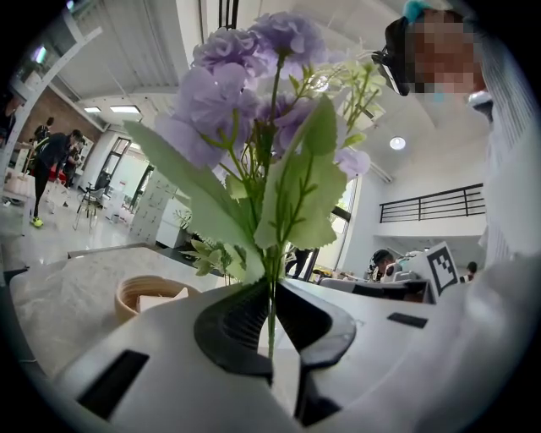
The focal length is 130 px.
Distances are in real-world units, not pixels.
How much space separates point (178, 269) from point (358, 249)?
495.0 cm

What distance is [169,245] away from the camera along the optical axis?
2347mm

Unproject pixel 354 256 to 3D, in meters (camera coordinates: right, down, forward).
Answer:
(2.902, 1.396, 3.792)

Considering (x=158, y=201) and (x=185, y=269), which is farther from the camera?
(x=158, y=201)

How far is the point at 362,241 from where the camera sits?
12.816 ft

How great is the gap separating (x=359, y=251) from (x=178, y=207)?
5506 mm

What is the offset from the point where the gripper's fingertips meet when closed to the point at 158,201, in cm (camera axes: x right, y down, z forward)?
(-258.1, -38.3, 229.8)

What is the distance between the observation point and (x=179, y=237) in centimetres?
249.4

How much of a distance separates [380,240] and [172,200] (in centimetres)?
691.2

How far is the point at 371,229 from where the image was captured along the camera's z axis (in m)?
4.030

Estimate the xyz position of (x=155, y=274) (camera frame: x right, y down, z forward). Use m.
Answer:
(-0.446, 0.231, 0.378)

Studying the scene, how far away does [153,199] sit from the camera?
2386 mm

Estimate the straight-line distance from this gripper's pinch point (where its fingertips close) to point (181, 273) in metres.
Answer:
0.590

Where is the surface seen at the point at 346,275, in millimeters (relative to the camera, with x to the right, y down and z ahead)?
(2246, 1747, 3230)

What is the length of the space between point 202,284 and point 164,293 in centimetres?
25.2

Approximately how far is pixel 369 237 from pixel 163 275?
18.039 ft

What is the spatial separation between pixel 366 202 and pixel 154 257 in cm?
553.2

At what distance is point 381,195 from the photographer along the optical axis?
4.266m

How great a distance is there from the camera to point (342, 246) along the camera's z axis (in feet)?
13.246

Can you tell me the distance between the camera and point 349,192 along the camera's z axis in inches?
173.02

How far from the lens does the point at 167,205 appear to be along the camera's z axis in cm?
240.3

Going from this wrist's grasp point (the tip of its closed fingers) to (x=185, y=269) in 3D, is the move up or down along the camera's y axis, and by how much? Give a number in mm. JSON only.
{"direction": "down", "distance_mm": 211}
